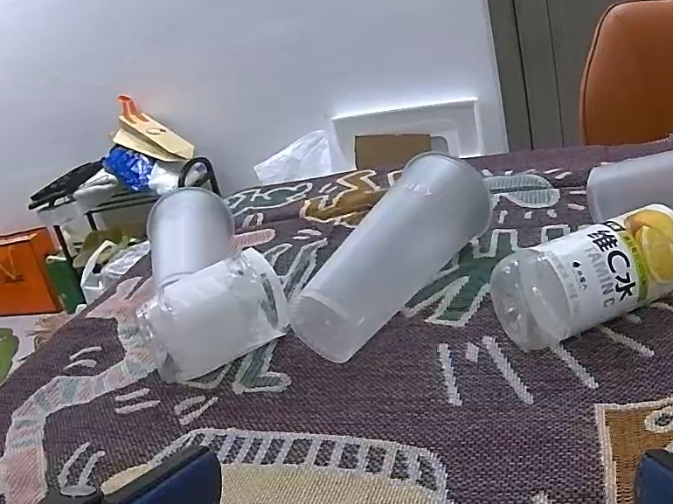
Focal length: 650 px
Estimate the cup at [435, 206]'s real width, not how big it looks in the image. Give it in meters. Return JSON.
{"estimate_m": 0.064}

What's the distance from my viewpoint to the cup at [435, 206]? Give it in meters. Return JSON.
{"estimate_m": 0.486}

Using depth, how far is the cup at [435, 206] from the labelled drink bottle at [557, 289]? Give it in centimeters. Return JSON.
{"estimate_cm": 14.0}

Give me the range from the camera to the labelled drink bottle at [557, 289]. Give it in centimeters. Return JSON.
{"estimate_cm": 38.2}

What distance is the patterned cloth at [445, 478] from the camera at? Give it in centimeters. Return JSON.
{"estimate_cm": 32.8}

